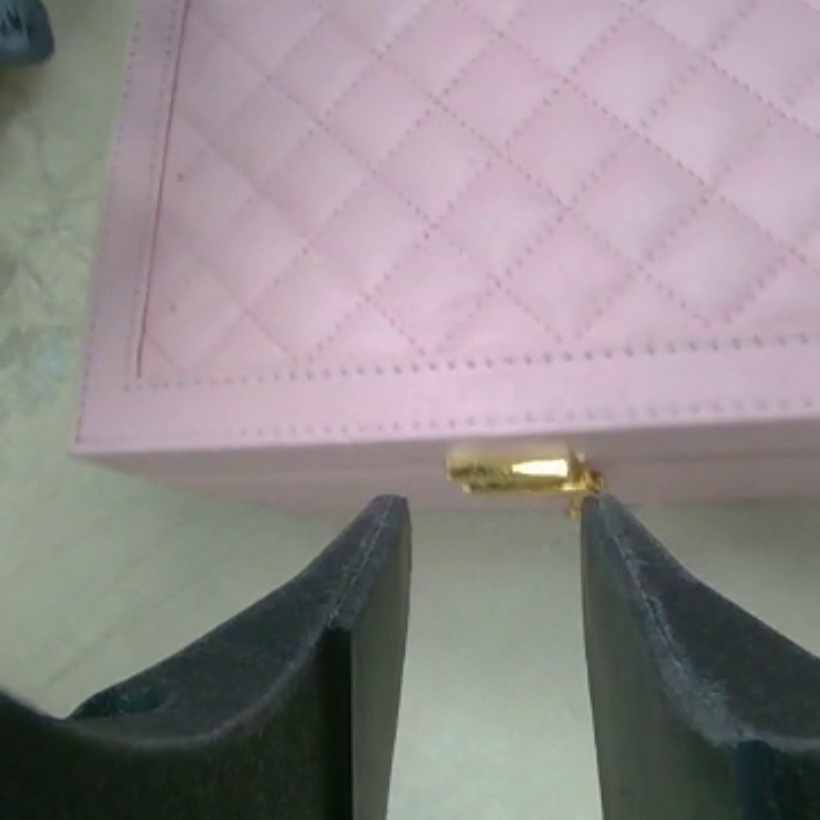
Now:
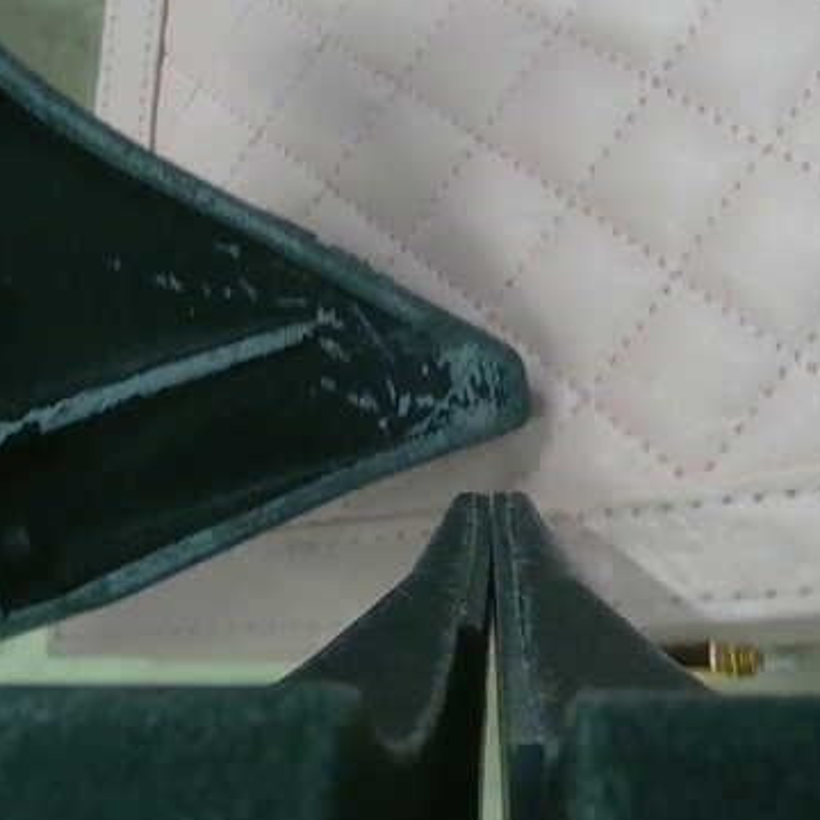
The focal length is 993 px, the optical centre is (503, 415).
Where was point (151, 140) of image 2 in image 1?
[177, 73]
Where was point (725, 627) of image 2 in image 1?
[581, 436]
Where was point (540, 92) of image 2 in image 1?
[487, 78]
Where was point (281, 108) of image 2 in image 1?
[288, 62]
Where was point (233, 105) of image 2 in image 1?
[248, 55]
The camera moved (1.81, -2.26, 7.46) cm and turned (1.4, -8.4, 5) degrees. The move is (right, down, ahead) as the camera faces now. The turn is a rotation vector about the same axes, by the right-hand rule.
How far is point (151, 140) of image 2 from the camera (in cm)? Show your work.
Match in image 1: (177, 73)
Lens distortion: small
Without the rotation = (177, 73) rotated by (-1.4, 8.4, -5) degrees = (308, 134)
Parallax in x = 308 − 151 = 157 px
Pixels from centre = 308 − 503 = -195 px
Depth = (focal length × move right − pixels from centre × move ahead) ÷ parallax = (993 × 1.81 − (-195) × 7.46) ÷ 157 = (1797.33 − (-1454.7)) ÷ 157 = 3252.03 ÷ 157 = 20.7 cm
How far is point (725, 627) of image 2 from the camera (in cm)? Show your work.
Match in image 1: (581, 436)
Lens distortion: small
Without the rotation = (581, 436) rotated by (-1.4, 8.4, -5) degrees = (733, 448)
Parallax in y = 448 − 627 = -179 px
Pixels from centre = 448 − 415 = 33 px
Depth = (focal length × move down − pixels from centre × move ahead) ÷ parallax = (993 × (-2.26) − 33 × 7.46) ÷ (-179) = (-2244.18 − 246.18) ÷ (-179) = -2490.36 ÷ (-179) = 13.9 cm
